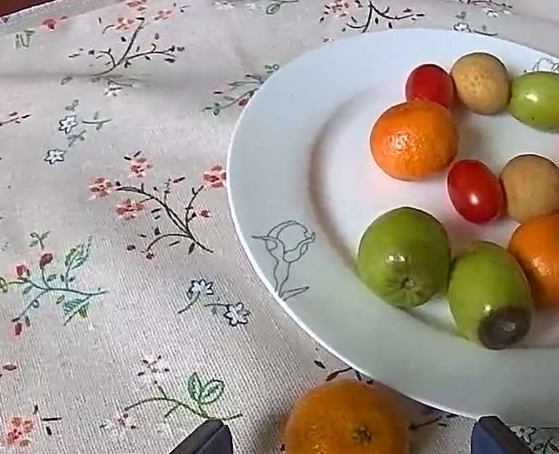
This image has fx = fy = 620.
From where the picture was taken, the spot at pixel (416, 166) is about 22.3 centimeters away.
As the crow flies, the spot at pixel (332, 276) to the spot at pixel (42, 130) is 15.0 centimeters.
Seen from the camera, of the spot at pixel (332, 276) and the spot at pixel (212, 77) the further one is the spot at pixel (212, 77).
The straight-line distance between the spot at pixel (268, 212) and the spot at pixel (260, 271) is 2.7 centimeters.
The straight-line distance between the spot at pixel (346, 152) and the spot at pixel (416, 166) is 3.3 centimeters.
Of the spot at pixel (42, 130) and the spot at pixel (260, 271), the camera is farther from the spot at pixel (42, 130).
